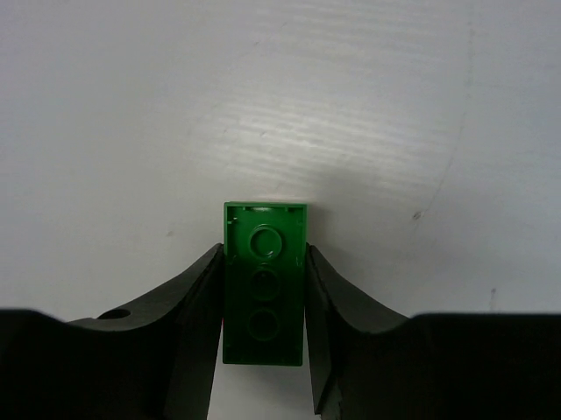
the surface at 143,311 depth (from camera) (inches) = 3
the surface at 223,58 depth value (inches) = 7
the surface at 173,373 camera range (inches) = 3
